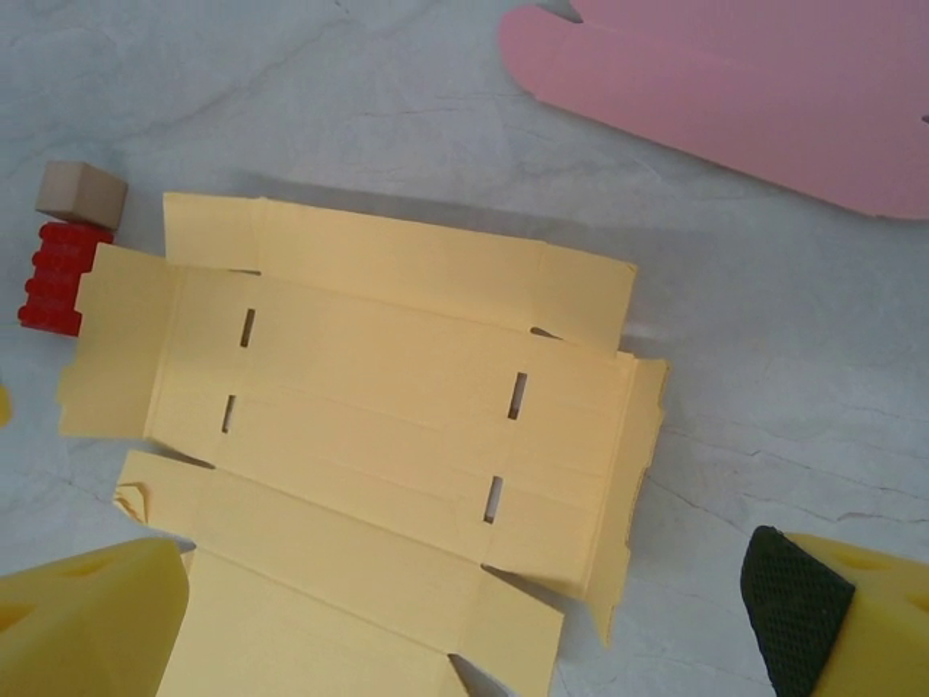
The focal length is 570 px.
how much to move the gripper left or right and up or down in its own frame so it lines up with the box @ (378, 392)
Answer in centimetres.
Move 3.9 centimetres left and 6.1 centimetres down.
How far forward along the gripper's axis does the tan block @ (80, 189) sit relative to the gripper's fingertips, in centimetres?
Approx. 25.3 centimetres.
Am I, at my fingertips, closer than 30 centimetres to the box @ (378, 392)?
Yes
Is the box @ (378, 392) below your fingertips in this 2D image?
No.
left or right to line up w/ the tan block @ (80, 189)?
From what I can see, left.
